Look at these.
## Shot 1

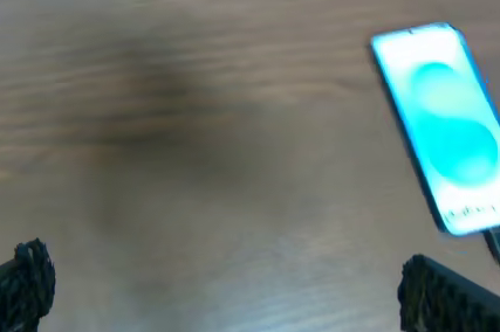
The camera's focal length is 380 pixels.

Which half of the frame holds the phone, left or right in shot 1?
Right
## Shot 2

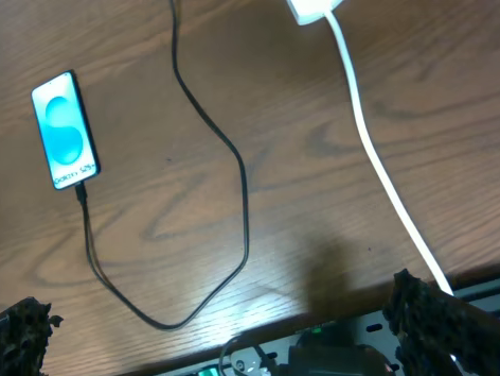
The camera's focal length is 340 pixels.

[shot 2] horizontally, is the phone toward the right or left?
Left
